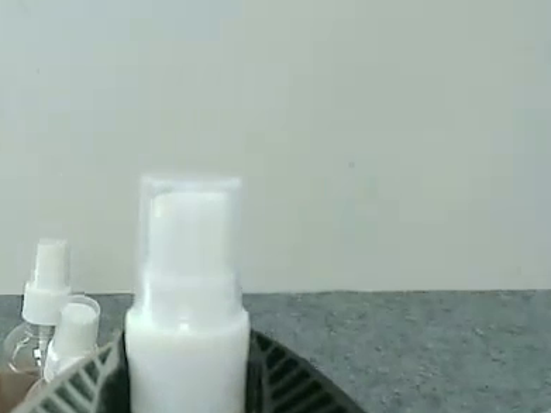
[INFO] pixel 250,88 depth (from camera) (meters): 0.485
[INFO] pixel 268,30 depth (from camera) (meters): 0.467
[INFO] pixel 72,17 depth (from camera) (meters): 0.420
